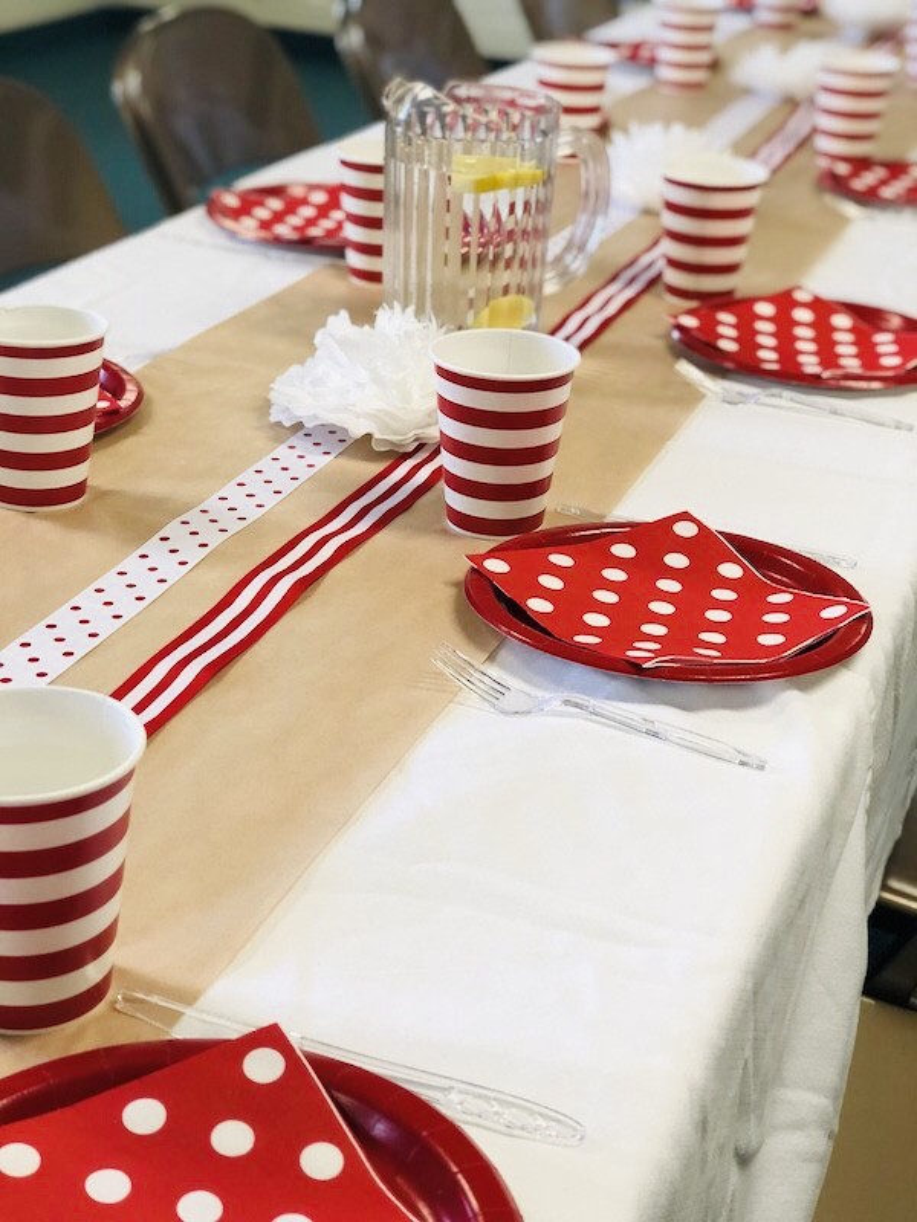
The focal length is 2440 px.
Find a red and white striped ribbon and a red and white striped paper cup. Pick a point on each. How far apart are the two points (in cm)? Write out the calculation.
Red and white striped ribbon: pixel (274, 590), depth ≈ 128.3 cm
Red and white striped paper cup: pixel (500, 425), depth ≈ 132.6 cm
Difference across the image ≈ 15.0 cm
Depth difference = 132.6 − 128.3 = 4.3 cm
Straight-line distance = √(difference across the image² + depth difference²) = √(15.0² + 4.3²) = 15.6 cm
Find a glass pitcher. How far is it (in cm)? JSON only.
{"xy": [483, 202], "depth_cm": 158.3}
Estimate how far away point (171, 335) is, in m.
1.661
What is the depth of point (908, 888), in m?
1.558
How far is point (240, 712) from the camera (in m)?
1.178
